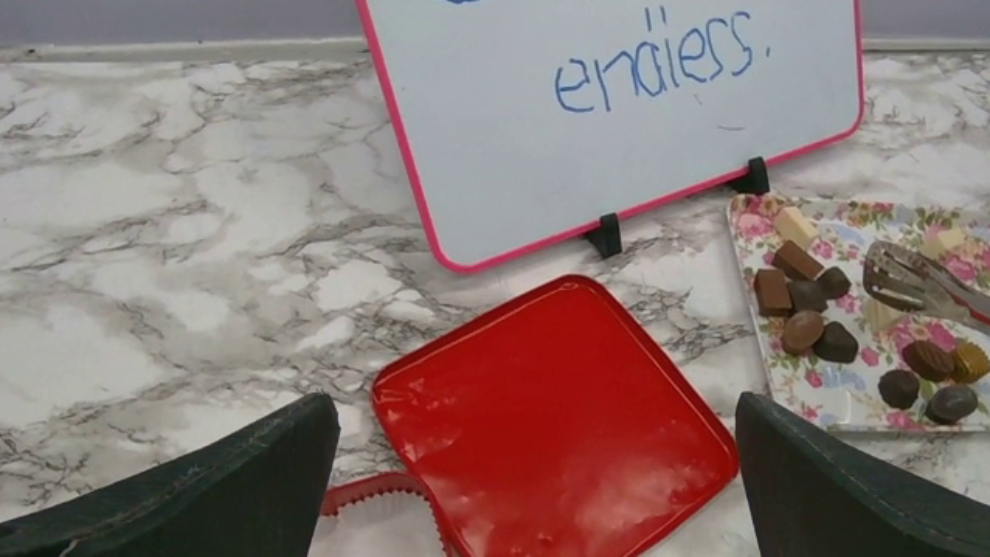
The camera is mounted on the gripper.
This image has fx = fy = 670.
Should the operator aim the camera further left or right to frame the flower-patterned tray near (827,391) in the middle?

right

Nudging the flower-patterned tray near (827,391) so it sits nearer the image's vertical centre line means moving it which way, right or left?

left

